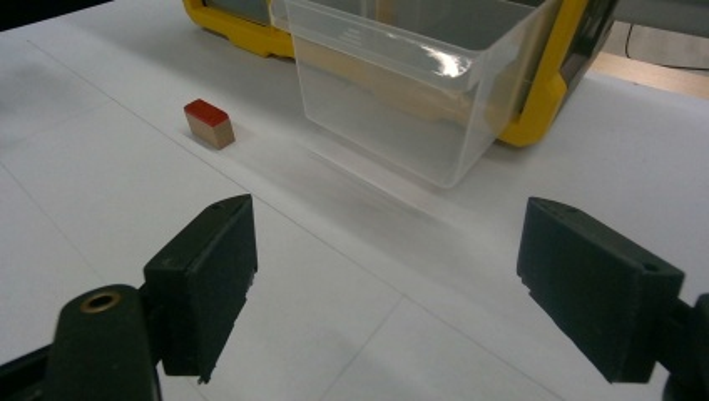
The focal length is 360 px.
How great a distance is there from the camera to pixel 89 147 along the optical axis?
0.891 feet

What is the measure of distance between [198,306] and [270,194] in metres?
0.170

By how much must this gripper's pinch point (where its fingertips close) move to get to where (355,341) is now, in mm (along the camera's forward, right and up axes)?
(57, -8, -58)

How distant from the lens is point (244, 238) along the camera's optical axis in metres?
0.090

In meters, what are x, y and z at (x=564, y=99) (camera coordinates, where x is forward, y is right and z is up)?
(0.235, 0.138, 0.067)

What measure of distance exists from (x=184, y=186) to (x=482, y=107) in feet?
0.623

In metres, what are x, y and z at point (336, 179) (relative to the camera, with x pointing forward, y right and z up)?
(0.242, -0.011, 0.014)

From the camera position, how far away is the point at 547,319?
0.575 feet

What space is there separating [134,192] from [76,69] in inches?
8.31

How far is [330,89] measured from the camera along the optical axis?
0.701ft

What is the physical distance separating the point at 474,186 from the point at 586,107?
0.142 m

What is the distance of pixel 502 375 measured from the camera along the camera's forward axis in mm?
159

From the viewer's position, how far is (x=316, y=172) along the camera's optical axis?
0.811ft

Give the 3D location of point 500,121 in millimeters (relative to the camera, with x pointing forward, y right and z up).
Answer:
(213, 87, 47)

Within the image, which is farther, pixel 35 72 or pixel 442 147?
pixel 35 72

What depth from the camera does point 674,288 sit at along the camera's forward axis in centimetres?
6.6

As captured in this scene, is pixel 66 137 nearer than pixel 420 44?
No

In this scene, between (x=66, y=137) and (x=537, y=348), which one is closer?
(x=537, y=348)

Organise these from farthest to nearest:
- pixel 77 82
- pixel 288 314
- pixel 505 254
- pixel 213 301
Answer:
pixel 77 82 > pixel 505 254 > pixel 288 314 > pixel 213 301

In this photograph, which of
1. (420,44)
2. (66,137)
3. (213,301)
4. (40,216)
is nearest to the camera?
(213,301)

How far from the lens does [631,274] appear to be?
0.067 meters

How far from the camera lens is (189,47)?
38.3 cm

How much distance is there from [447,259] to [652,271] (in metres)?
0.135

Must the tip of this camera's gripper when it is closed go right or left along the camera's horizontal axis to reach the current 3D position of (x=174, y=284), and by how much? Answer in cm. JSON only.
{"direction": "left", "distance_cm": 4.1}

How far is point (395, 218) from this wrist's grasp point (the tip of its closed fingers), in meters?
0.108

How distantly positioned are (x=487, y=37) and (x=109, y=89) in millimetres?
322

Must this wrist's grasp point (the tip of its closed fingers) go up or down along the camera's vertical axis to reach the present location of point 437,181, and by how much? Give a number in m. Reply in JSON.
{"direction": "up", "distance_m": 0.019}
